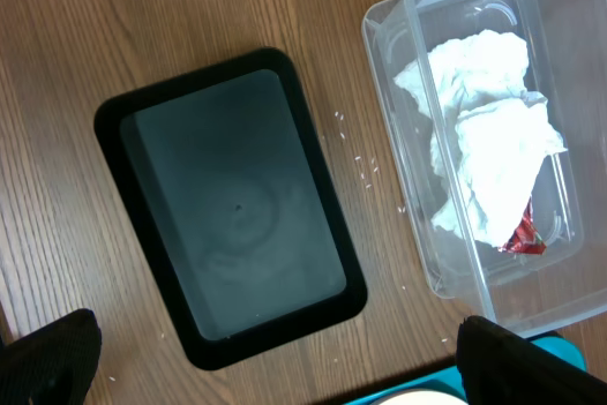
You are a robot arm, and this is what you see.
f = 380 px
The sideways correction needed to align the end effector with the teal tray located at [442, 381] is 187 millimeters right.
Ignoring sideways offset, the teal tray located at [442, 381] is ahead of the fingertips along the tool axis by 222 millimeters.
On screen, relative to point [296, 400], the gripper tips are higher.
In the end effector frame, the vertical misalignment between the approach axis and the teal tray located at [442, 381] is 305 millimeters down.
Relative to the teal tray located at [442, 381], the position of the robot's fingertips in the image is higher.
